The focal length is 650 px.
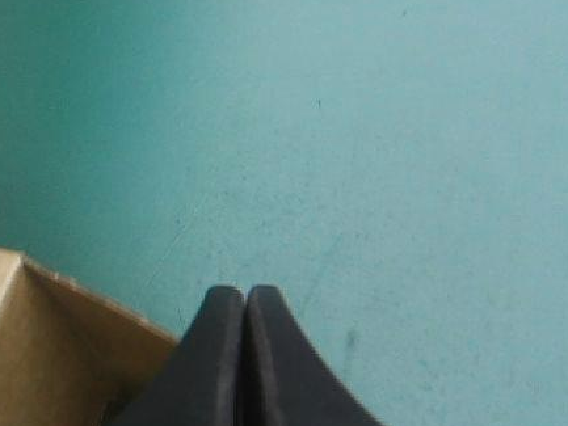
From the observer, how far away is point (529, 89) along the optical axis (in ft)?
1.388

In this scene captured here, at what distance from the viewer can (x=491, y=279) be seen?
386 mm

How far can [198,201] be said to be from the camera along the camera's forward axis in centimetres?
39.1

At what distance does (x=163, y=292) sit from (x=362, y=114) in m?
0.166

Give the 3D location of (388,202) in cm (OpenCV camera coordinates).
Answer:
(6.3, -0.7, 39.6)

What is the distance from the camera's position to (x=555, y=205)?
40.1 cm

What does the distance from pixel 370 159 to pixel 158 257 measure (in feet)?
0.468

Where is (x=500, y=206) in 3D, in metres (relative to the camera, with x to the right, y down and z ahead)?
(0.128, -0.005, 0.399)

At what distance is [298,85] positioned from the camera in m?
0.417

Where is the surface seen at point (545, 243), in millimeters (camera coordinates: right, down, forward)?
(151, 17, 394)

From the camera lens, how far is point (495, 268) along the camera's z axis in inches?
15.26

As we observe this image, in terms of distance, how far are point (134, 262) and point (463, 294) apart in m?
0.189

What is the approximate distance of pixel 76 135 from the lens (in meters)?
0.400

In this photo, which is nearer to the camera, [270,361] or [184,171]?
[270,361]

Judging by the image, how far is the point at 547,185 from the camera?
0.404 m

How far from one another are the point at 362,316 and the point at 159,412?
0.999ft

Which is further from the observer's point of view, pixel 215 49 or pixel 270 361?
pixel 215 49

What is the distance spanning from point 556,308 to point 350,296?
11.4cm

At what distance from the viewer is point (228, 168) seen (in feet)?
1.305

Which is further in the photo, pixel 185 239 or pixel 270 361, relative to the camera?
pixel 185 239

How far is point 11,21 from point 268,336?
39.9 centimetres
